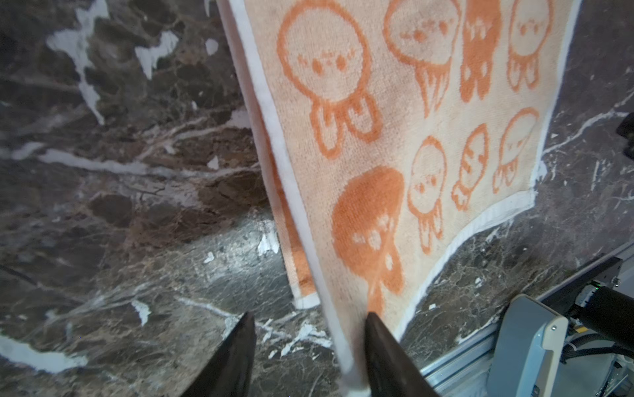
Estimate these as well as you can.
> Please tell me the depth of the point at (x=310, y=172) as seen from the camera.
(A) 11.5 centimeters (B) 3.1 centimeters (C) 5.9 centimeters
A
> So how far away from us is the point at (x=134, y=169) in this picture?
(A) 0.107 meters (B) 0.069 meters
A
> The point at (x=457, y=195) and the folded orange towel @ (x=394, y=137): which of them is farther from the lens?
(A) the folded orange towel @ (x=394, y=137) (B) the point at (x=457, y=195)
B
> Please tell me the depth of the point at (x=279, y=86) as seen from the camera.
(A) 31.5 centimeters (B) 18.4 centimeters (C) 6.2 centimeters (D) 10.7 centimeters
D
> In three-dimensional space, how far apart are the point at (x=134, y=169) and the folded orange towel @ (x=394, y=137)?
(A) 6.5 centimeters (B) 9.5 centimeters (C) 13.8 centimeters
C
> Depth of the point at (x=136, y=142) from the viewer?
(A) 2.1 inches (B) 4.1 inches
B
